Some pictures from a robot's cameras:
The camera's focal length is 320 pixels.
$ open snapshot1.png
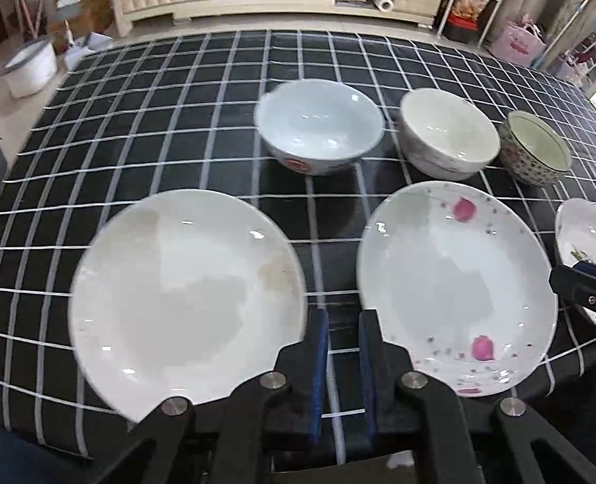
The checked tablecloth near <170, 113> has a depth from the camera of 0.322 metres.
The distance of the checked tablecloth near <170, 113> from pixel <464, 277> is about 0.342 metres.
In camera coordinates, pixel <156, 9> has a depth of 1.123 metres.
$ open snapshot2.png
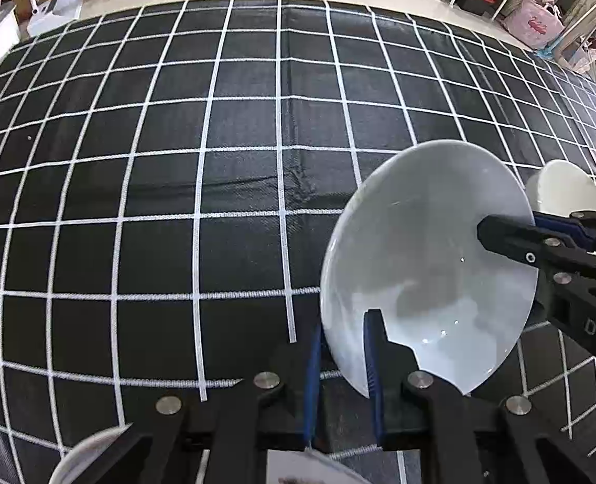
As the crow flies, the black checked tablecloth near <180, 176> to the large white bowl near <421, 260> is 0.141 metres.
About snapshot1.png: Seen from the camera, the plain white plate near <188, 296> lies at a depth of 0.215 metres.
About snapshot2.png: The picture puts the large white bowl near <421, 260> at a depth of 0.137 metres.
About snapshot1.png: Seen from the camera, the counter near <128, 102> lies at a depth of 0.331 metres.
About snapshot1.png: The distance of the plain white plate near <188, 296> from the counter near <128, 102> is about 0.273 metres.
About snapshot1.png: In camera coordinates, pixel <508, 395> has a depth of 0.191 metres.
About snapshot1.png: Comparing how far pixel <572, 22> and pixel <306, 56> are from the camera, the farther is pixel <572, 22>.
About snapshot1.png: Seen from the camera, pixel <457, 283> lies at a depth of 0.237 metres.
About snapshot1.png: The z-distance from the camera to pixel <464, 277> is 0.239 metres.
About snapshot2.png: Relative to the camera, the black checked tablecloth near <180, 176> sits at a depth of 0.179 metres.
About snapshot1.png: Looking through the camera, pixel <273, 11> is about 1.237 metres away.
